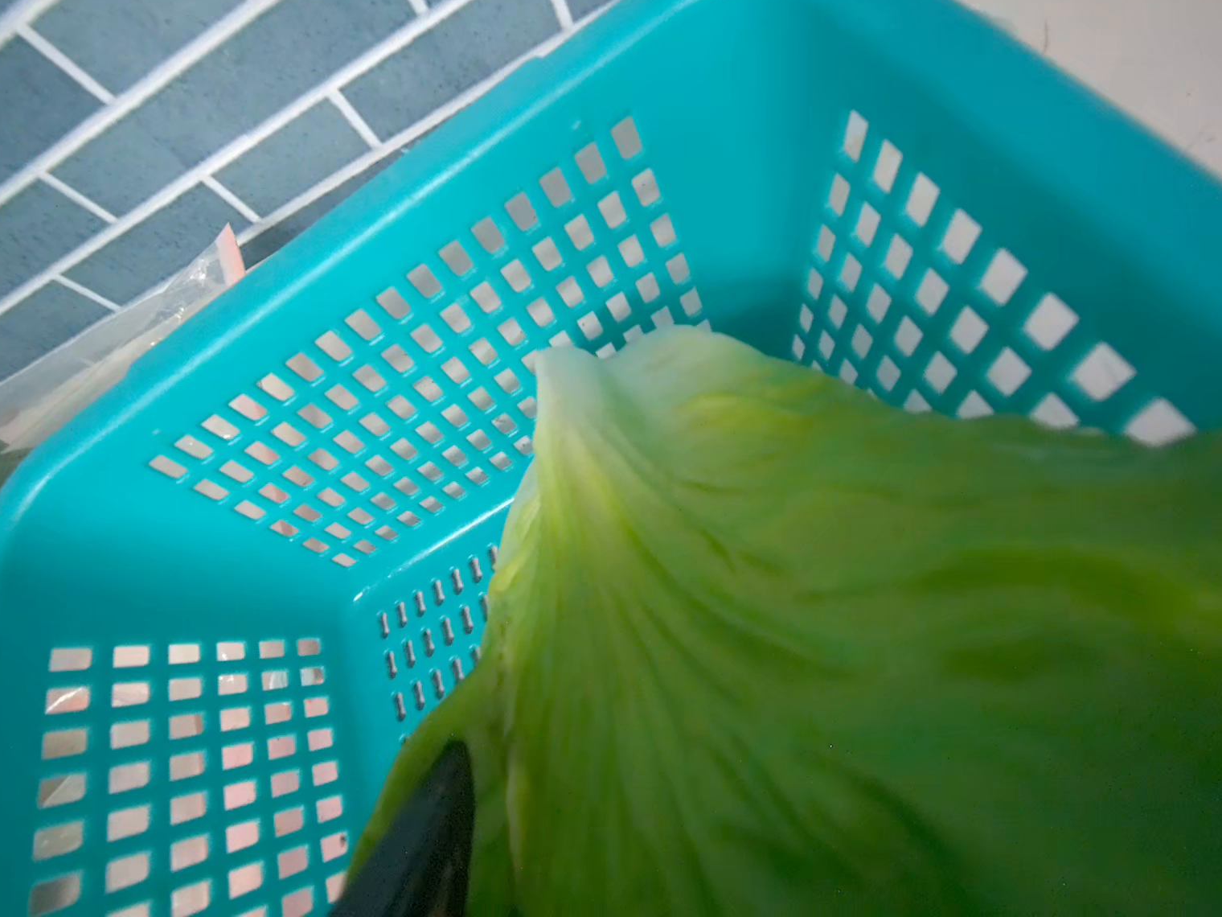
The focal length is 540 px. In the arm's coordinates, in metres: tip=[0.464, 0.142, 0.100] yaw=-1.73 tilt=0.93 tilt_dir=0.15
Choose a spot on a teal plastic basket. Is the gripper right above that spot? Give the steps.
Teal plastic basket: at (793, 161)
Going straight down, the gripper lands at: (593, 762)
Offset right in the picture ≈ 0.049 m
Offset up in the picture ≈ 0.124 m
Picture right, in the arm's axes = (cos(yaw), sin(yaw)) = (cos(-1.73), sin(-1.73)) = (-0.159, -0.987)
Picture up, in the arm's axes = (-sin(yaw), cos(yaw)) = (0.987, -0.159)
Move = offset right * picture right + offset up * picture up = 0.049 * (-0.159, -0.987) + 0.124 * (0.987, -0.159) = (0.115, -0.068) m
New position = tip + move = (0.464, 0.142) + (0.115, -0.068) = (0.579, 0.074) m
Length of the move = sqrt(0.115^2 + (-0.068)^2) = 0.134 m
Lined up (within 0.02 m)? 0.134 >= 0.02, so no
